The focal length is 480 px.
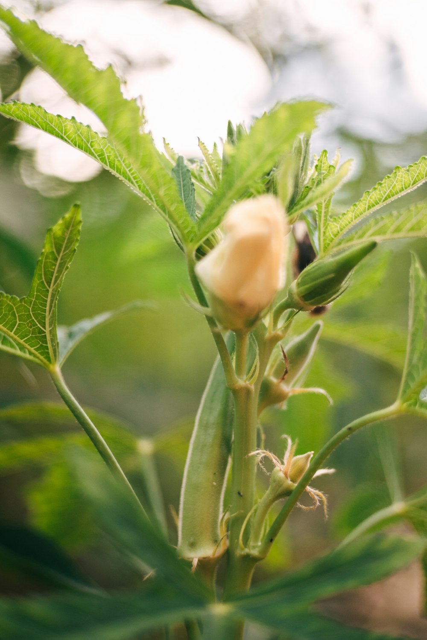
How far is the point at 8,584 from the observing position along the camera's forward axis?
3.55ft

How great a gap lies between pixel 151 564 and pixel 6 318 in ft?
0.77

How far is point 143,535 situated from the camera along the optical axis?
9.6 inches

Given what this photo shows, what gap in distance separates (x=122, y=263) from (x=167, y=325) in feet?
1.83

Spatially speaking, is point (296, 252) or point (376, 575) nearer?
point (376, 575)

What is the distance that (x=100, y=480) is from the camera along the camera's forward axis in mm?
240

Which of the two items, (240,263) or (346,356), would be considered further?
(346,356)

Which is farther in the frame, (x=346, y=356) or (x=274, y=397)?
(x=346, y=356)

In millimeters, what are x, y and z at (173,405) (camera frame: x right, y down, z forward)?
(-155, 330, 1844)

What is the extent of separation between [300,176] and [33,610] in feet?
1.01

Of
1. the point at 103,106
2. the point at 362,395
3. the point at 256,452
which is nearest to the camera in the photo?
the point at 103,106

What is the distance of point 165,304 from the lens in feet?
5.09

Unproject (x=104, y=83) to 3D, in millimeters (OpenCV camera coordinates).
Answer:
(-61, -132, 268)

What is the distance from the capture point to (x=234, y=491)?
347mm

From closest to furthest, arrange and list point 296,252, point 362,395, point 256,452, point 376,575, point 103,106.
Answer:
1. point 376,575
2. point 103,106
3. point 256,452
4. point 296,252
5. point 362,395

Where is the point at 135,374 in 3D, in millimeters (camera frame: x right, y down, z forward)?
(-286, 202, 1769)

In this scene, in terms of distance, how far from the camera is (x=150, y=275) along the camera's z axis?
2.69 ft

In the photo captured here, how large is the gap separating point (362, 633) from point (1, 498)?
4.61 ft

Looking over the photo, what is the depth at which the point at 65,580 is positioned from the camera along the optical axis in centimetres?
41

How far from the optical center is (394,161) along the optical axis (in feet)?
4.37

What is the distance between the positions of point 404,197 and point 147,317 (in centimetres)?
86

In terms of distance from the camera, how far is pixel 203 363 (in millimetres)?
1684

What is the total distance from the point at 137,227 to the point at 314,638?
67 centimetres
